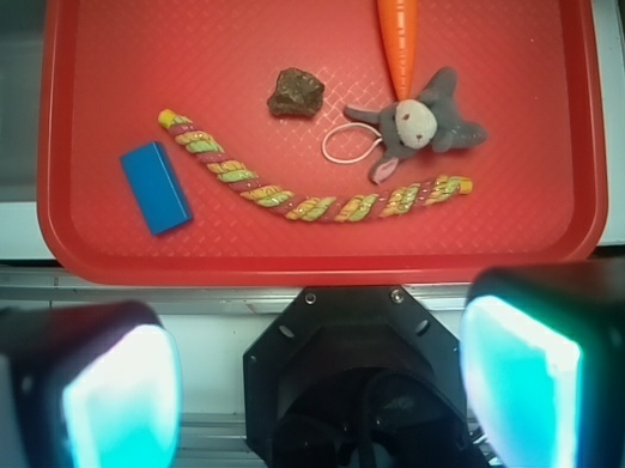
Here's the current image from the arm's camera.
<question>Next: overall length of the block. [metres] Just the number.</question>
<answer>0.061</answer>
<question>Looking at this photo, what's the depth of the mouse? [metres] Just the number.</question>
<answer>0.245</answer>
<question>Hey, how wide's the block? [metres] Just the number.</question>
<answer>0.030</answer>
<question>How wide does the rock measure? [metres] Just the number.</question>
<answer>0.036</answer>
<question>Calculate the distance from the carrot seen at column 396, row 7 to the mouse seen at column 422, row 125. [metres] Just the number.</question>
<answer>0.090</answer>
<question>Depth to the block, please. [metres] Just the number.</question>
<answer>0.266</answer>
